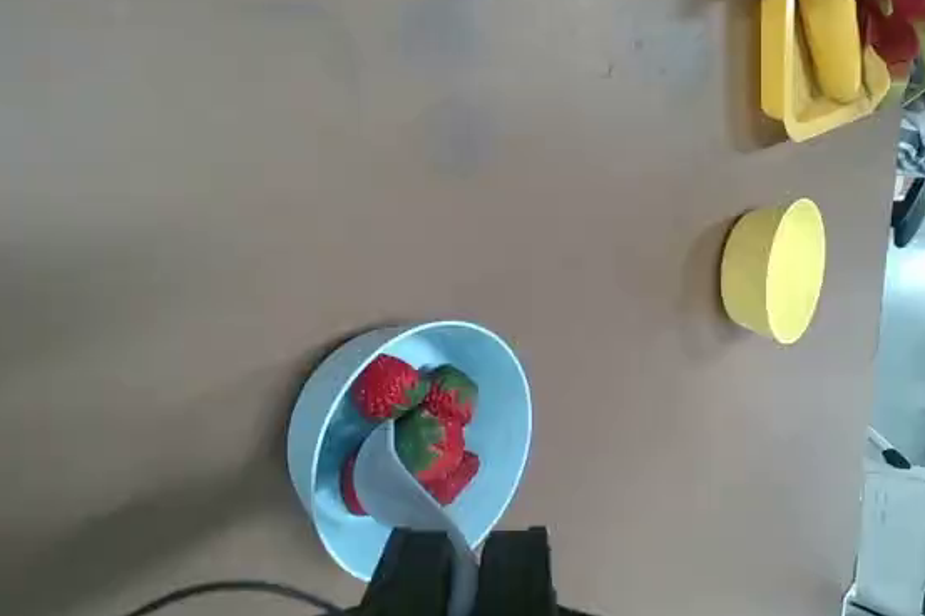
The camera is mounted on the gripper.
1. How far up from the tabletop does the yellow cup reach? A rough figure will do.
2 in.
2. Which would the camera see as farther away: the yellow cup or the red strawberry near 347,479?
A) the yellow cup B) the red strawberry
A)
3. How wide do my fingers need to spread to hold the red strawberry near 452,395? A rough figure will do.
1 in.
